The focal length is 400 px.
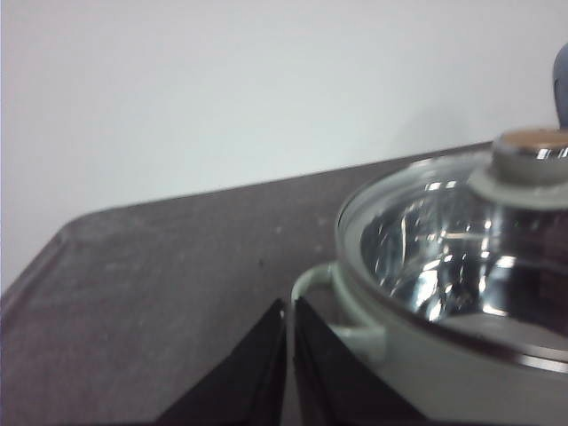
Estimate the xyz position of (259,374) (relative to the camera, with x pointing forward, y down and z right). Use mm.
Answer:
(83, 33, -7)

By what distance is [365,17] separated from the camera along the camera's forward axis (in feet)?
2.215

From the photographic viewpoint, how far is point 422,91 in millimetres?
736

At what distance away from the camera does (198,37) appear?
0.668 metres

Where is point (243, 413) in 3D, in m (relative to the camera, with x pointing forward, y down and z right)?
(0.070, 0.035, -0.009)

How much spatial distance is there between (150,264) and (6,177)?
1.268 ft

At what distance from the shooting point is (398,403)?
0.074 m

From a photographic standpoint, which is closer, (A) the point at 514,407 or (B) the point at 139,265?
(A) the point at 514,407

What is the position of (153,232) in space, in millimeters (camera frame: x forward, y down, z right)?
(661, 34, -233)

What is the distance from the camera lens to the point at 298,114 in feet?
2.415

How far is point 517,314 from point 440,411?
0.205 meters

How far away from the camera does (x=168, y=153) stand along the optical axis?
0.745 m

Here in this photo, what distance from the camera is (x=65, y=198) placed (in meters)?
0.763

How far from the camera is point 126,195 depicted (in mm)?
773

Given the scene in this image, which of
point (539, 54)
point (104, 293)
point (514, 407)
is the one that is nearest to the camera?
point (514, 407)

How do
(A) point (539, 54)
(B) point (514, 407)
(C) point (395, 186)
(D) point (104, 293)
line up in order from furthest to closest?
(A) point (539, 54)
(D) point (104, 293)
(C) point (395, 186)
(B) point (514, 407)

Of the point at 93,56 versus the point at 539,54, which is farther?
the point at 539,54

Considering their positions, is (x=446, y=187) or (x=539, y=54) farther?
(x=539, y=54)

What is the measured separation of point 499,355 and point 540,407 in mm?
28

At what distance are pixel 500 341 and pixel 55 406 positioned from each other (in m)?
0.378

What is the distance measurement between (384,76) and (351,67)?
0.062m

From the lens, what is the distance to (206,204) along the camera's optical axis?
736 millimetres

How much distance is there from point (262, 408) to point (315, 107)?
69.6cm
